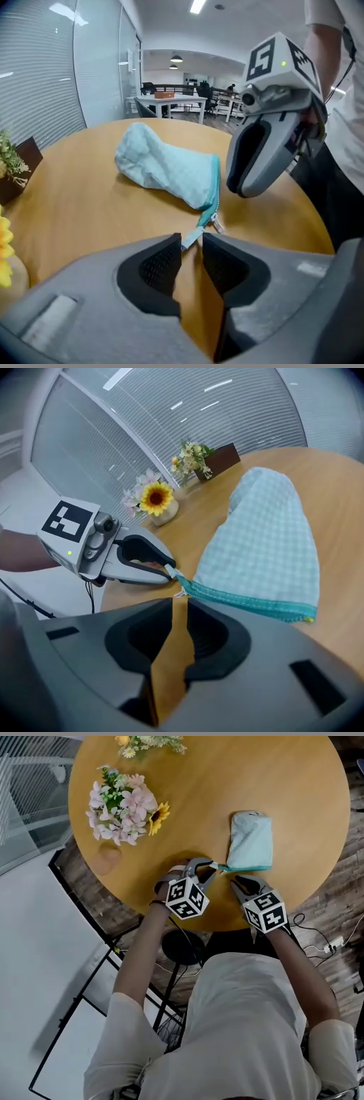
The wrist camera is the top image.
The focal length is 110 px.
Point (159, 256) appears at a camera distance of 7.5 cm.
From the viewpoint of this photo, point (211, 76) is 374.2 cm away.
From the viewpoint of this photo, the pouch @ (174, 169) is 16.0 cm away.
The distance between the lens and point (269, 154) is 8.5 cm.
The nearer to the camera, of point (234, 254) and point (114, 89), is point (234, 254).
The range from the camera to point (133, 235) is 12.2 cm.
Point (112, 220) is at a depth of 13.5 cm.
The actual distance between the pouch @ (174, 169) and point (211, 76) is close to 607.6 cm.
